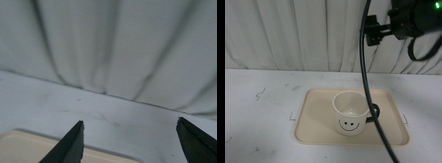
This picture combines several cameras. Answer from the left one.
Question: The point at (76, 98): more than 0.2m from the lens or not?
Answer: Yes

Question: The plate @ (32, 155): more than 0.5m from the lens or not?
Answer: No

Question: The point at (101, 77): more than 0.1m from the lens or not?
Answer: Yes

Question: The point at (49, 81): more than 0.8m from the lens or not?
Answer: No

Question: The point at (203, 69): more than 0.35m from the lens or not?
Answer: No

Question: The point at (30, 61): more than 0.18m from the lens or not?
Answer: Yes

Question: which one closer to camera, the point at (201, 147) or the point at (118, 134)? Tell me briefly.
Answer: Going with the point at (201, 147).

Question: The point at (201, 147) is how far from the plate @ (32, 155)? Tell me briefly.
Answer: approx 0.303m

